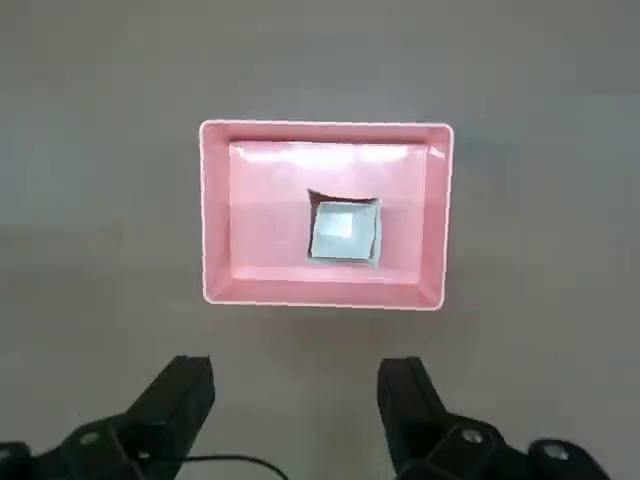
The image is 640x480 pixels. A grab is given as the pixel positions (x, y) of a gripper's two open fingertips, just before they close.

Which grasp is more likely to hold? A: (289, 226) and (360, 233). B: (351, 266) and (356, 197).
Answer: B

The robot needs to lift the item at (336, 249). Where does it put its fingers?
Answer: [[341, 196], [343, 265]]

